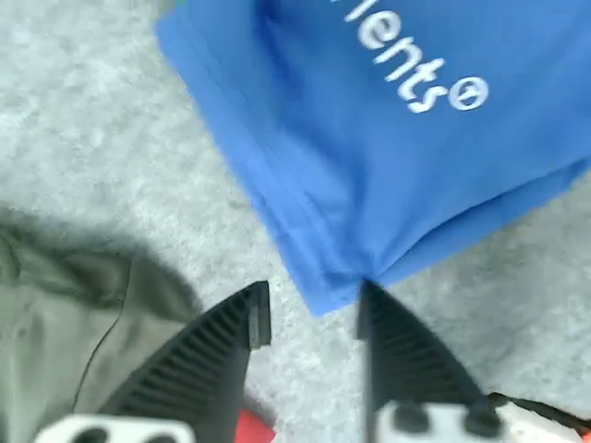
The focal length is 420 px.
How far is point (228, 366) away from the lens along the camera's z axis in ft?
0.314

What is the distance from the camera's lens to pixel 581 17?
168 mm

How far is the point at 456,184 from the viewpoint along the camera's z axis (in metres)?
0.187

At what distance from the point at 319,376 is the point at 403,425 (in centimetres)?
17.1

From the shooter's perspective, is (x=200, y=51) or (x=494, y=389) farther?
(x=494, y=389)

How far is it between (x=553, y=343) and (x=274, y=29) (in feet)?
0.710

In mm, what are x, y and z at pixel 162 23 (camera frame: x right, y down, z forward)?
(-54, -82, 172)

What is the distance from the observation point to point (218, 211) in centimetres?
20.3

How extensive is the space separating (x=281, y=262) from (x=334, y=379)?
0.255 ft

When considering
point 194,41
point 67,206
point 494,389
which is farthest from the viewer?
point 494,389

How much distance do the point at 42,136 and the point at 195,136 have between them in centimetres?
7.0

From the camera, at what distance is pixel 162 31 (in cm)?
17.3

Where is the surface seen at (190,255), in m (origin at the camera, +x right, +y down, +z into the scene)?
(-0.052, 0.017, 0.211)

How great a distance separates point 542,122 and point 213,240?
15.9 cm

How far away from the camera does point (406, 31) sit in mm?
171

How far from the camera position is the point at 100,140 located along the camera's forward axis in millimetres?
192

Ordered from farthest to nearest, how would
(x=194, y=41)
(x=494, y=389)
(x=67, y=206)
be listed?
(x=494, y=389)
(x=67, y=206)
(x=194, y=41)

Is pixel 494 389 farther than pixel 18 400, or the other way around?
pixel 494 389

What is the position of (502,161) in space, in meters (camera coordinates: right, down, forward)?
(0.092, -0.027, 0.185)

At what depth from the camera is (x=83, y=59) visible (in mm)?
180

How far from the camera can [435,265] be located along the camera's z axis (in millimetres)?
212

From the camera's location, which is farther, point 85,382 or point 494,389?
point 494,389
